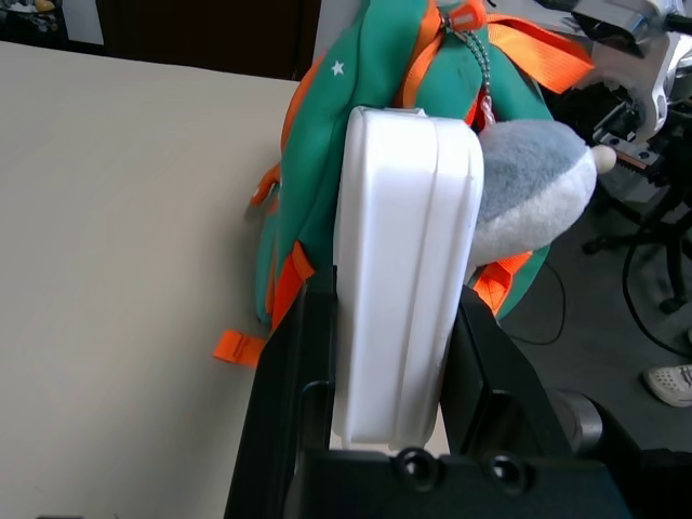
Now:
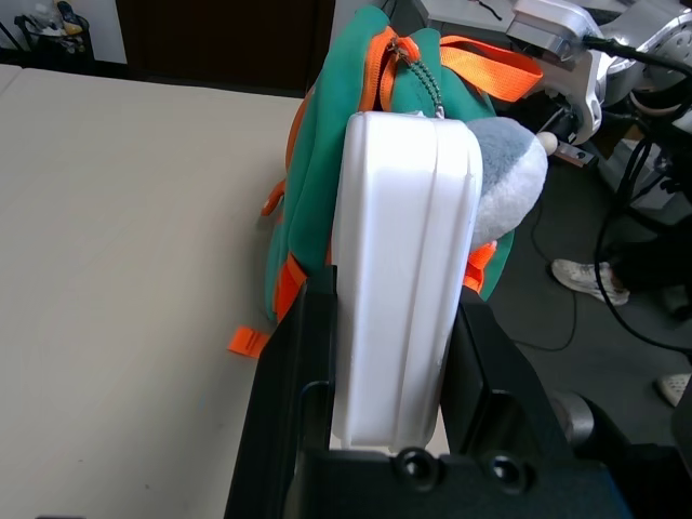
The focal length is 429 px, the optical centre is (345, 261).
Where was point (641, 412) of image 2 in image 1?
[628, 405]
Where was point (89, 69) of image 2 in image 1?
[63, 50]
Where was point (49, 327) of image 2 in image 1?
[9, 331]
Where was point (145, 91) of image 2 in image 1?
[122, 69]
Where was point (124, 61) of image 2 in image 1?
[101, 42]
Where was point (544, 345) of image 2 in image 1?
[533, 338]
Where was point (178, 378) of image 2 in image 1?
[159, 389]
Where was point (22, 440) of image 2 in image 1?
out of view
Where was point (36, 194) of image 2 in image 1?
out of view
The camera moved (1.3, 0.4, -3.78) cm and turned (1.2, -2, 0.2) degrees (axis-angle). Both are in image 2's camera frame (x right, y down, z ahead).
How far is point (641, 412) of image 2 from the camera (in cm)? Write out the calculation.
In image 1: (628, 405)
Lens distortion: small
With the camera's turn undone = (628, 405) rotated by (-1.2, 2, -0.2) degrees = (653, 418)
Parallax in x = 653 − 641 = 12 px
Pixels from centre = 653 − 345 = 308 px
Depth = (focal length × move right − pixels from centre × move ahead) ÷ parallax = (429 × 1.3 − 308 × (-3.78)) ÷ 12 = (557.7 − (-1164.24)) ÷ 12 = 1721.94 ÷ 12 = 143.5 cm
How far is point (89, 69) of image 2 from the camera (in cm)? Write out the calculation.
In image 1: (63, 50)
Lens distortion: small
With the camera's turn undone = (63, 50) rotated by (-1.2, 2, -0.2) degrees = (86, 66)
Parallax in x = 86 − 89 = -3 px, too small to triangulate
Depth ≈ 196.7 cm
